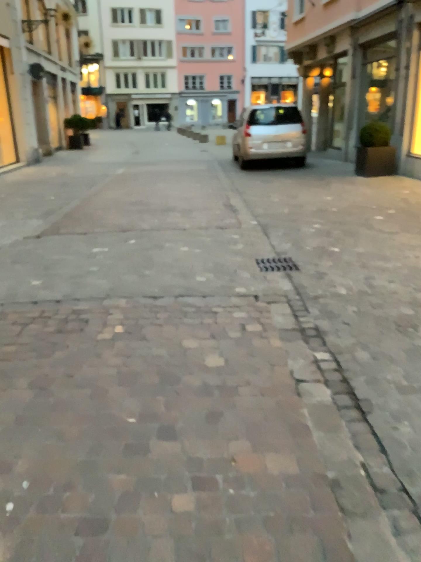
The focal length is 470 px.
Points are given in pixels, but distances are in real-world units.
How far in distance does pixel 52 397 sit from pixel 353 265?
2884mm

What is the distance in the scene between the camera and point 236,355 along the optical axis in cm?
272

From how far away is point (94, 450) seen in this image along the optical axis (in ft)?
6.44

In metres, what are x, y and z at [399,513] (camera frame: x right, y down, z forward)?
(0.66, 0.83, 1.63)

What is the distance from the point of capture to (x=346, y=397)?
2287mm

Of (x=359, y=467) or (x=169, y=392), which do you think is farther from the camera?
(x=169, y=392)

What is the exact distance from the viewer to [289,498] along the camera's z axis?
170 centimetres

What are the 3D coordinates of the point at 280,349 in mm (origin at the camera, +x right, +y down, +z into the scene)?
(422, 441, 2795)

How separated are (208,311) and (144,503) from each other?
175 centimetres

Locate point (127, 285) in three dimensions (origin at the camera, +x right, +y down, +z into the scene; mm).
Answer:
(-684, 88, 3904)

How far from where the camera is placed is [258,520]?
1.60m

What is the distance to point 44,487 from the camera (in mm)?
1769

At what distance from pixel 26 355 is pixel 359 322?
2.10m

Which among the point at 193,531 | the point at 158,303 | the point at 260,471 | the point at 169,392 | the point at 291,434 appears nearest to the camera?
the point at 193,531

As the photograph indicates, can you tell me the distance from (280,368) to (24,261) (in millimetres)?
3197

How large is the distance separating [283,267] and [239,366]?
1.82m

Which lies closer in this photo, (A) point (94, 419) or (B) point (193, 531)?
(B) point (193, 531)

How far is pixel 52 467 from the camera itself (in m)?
1.87

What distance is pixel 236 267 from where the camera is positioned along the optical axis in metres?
4.29

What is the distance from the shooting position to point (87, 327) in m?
3.13

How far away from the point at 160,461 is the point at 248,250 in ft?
10.3

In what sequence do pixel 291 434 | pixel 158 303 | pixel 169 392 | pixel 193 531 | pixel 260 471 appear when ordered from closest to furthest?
1. pixel 193 531
2. pixel 260 471
3. pixel 291 434
4. pixel 169 392
5. pixel 158 303

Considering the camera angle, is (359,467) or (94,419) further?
(94,419)
